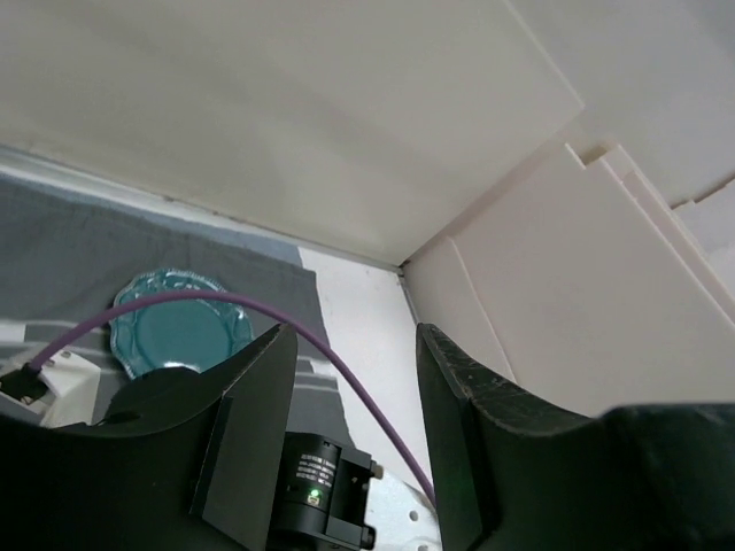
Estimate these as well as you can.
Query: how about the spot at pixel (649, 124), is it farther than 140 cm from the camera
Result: No.
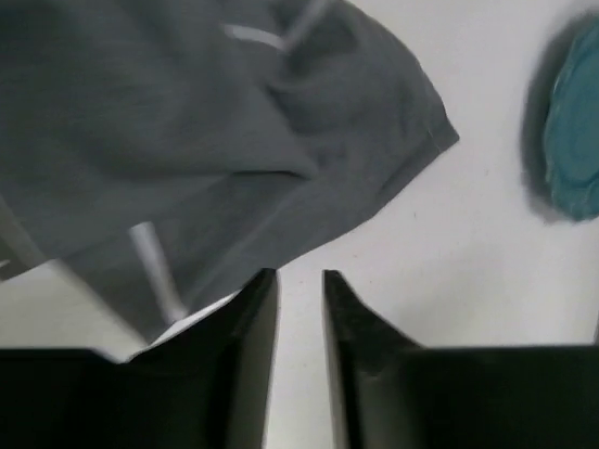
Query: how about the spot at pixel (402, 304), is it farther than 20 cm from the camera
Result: Yes.
